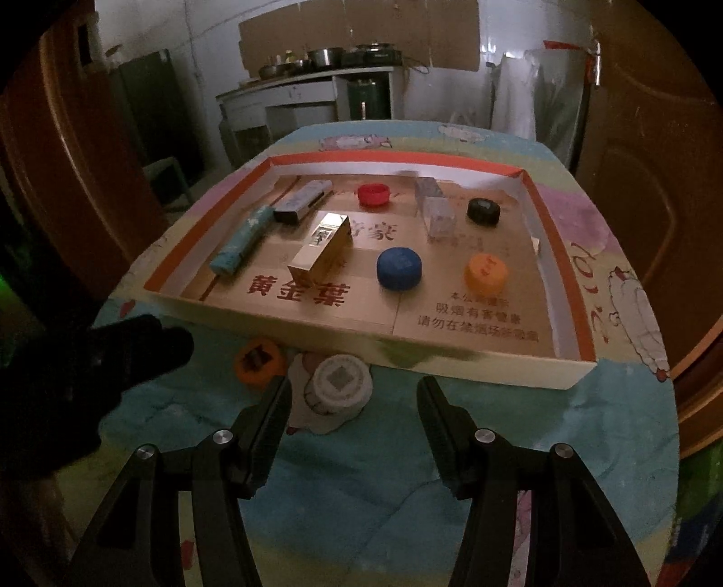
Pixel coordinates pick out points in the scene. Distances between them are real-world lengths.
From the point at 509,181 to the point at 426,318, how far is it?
7.82 inches

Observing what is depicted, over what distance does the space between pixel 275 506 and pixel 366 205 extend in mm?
241

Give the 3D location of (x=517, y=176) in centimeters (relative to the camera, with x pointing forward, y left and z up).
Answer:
(23.4, -16.9, 13.9)

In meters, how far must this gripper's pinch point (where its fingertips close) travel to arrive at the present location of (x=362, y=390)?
0.004

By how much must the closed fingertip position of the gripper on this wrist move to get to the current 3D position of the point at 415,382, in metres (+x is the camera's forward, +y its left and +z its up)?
(0.011, -0.030, -0.002)

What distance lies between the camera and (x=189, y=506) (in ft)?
0.340

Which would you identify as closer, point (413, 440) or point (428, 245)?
point (413, 440)

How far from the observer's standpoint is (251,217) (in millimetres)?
232

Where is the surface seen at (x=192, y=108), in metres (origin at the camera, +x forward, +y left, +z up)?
(1.798, 1.572, 1.925)

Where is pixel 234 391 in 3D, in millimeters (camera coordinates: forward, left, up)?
(147, 71, -48)

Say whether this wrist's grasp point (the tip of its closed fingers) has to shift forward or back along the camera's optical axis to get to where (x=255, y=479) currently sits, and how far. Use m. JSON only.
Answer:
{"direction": "back", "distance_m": 0.063}

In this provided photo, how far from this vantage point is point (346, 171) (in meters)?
0.292

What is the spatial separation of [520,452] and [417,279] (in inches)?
4.99

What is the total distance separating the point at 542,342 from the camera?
0.144 meters

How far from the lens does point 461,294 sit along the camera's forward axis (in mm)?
172

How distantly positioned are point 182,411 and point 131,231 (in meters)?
0.246

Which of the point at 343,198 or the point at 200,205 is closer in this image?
the point at 343,198

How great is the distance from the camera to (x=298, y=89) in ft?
4.064

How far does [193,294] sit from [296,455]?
156 mm

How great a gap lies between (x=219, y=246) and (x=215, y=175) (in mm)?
2504

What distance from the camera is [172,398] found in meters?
0.146

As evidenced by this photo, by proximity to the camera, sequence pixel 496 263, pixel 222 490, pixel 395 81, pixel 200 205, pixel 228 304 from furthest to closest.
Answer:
1. pixel 395 81
2. pixel 200 205
3. pixel 228 304
4. pixel 496 263
5. pixel 222 490

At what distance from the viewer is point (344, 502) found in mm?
106

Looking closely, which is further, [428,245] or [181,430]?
[428,245]

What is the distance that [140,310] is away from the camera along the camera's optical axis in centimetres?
19.8

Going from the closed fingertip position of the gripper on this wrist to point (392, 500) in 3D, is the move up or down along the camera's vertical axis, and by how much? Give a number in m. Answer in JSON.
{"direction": "down", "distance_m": 0.050}

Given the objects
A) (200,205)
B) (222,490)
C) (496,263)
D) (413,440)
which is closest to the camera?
(222,490)
